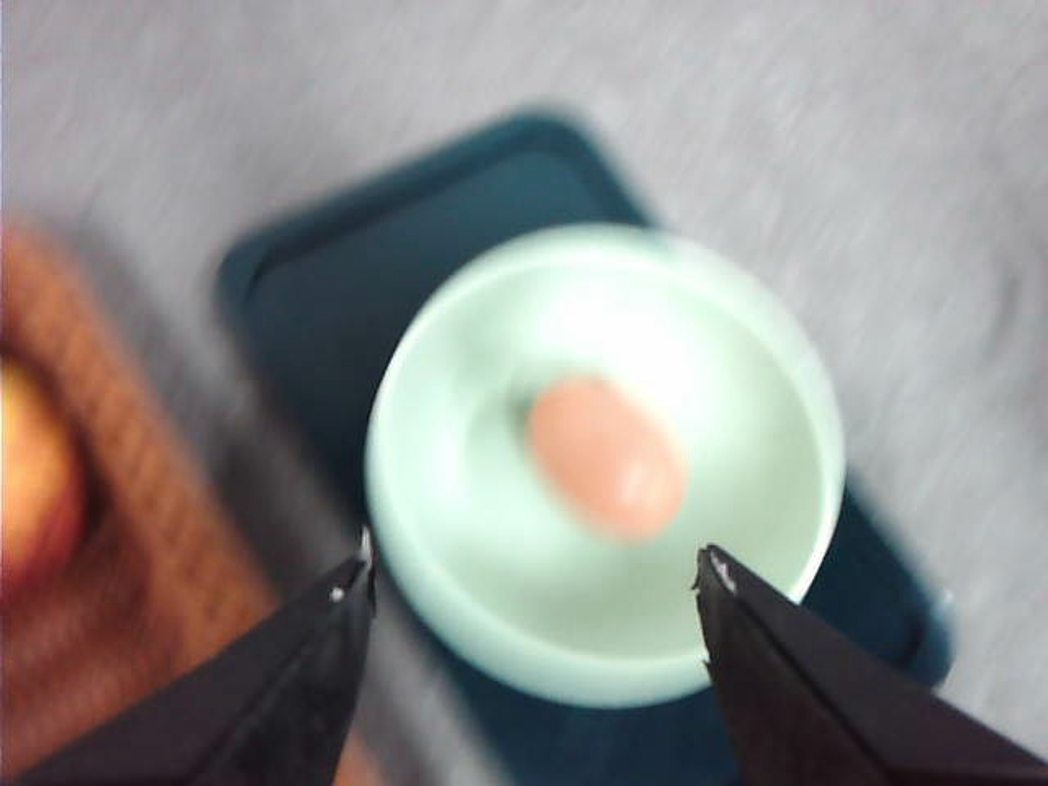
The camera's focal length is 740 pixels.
If the egg at (601, 451) tows the red-yellow apple behind it, which way is the pair heading in the image, right or left? right
Starting your eye at the egg at (601, 451) in the image and moving it to the red-yellow apple, does your gaze move right or left? left
A person stands in front of the camera, facing it. Which of their hands, right or left, is farther from the basket weave? left
Rotate the picture 90 degrees anticlockwise: which edge, top or bottom, is the basket weave now closer to? bottom
